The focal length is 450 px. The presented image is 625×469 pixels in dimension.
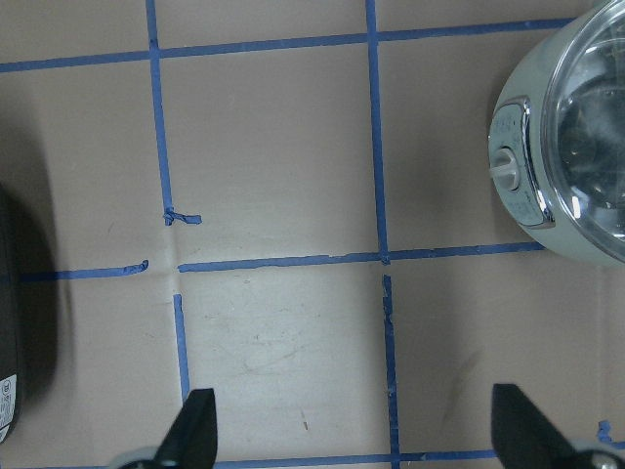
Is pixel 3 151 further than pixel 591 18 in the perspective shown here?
Yes

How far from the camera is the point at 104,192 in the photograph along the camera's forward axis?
1.676 ft

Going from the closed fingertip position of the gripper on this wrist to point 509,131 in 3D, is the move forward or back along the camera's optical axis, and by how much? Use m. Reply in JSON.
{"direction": "forward", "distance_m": 0.236}

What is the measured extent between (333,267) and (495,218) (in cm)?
18.7

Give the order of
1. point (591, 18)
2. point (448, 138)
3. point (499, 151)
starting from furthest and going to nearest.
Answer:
point (448, 138), point (499, 151), point (591, 18)

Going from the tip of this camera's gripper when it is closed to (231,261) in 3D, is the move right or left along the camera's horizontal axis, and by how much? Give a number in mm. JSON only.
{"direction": "left", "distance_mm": 108}

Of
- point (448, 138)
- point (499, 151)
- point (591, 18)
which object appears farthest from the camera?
point (448, 138)

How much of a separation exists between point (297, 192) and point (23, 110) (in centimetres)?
32.1

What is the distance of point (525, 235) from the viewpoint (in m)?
0.500

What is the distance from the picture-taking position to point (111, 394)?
0.531 m

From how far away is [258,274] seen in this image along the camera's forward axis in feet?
1.685

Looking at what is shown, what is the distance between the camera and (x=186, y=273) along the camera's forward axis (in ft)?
1.693

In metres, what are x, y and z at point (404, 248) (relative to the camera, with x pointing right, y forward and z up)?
(0.098, 0.506, -0.017)

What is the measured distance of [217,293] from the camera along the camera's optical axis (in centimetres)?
51.7

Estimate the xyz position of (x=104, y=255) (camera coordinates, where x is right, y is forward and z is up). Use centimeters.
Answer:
(-24.3, 51.7, -2.5)

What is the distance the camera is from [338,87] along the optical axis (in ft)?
1.616

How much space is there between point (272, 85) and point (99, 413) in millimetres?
432

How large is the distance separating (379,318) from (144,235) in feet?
0.930

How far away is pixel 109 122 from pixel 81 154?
0.161ft

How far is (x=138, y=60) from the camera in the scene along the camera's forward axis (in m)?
0.496

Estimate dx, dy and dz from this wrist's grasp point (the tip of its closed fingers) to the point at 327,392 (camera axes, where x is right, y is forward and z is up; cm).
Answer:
(0.1, 36.2, -12.5)

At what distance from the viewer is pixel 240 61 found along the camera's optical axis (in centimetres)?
49.3

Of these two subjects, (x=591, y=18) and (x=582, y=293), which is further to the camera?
(x=582, y=293)

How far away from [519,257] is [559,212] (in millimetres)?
143

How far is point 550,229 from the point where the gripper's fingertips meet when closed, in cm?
31.0

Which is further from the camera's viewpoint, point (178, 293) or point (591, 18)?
point (178, 293)

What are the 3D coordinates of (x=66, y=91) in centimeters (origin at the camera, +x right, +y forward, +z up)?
(-27.9, 50.2, 15.9)
